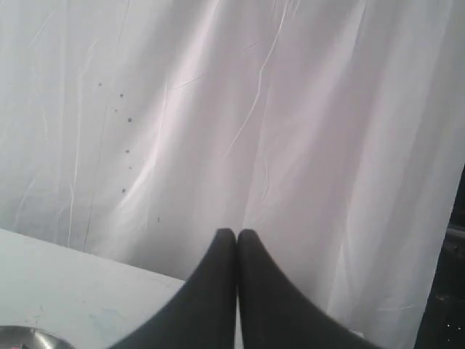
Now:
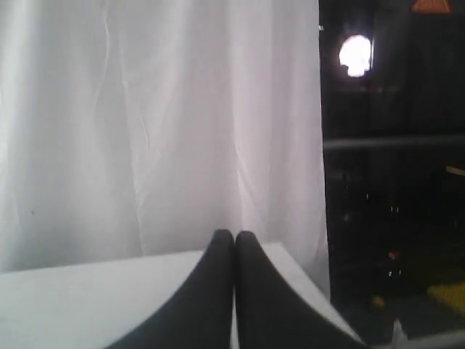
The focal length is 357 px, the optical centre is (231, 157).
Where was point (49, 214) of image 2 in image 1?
[169, 225]
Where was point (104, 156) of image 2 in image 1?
[226, 193]
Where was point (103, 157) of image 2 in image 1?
[225, 193]
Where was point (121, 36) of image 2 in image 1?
[273, 96]
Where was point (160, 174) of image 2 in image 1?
[268, 223]
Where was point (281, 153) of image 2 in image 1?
[393, 243]
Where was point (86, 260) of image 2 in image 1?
[185, 273]
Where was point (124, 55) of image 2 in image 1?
[270, 113]
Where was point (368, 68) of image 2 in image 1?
out of view
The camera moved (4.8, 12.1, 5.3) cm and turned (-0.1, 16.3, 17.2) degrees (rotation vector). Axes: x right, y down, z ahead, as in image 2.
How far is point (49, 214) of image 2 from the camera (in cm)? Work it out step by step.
In image 1: (169, 225)
Lens distortion: small
Corrected for the turn = (169, 225) rotated by (0.1, -16.3, -17.2) degrees = (84, 263)
Disparity in y = 263 - 214 = 49 px
Pixels from centre = 263 - 157 = 106 px
Depth = (focal length * move down - pixels from centre * move ahead) / disparity = (357 * 12.1 - 106 * 5.3) / 49 = (4319.7 - 561.8) / 49 = 3757.9 / 49 = 76.7 cm
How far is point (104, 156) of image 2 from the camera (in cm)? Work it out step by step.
In image 1: (226, 193)
Lens distortion: small
Corrected for the turn = (226, 193) rotated by (0.1, -16.3, -17.2) degrees = (134, 209)
Disparity in y = 209 - 156 = 53 px
Pixels from centre = 209 - 157 = 52 px
Depth = (focal length * move down - pixels from centre * move ahead) / disparity = (357 * 12.1 - 52 * 5.3) / 53 = (4319.7 - 275.6) / 53 = 4044.1 / 53 = 76.3 cm
